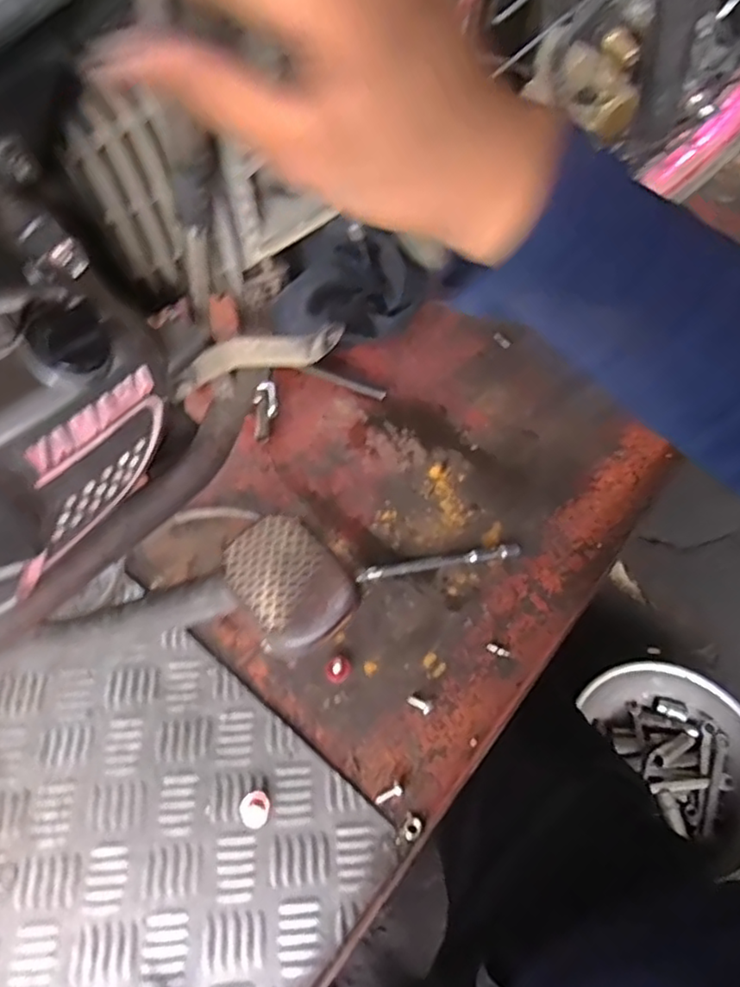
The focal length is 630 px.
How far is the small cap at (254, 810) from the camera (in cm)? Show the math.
Edges: (255, 789), (255, 831)
Actual span ≈ 3.0 cm
Span in pixels = 831 − 789 = 42 px
Distance = focal length × actual span ÷ span in pixels = 630 × 3.0 ÷ 42 = 45.0 cm
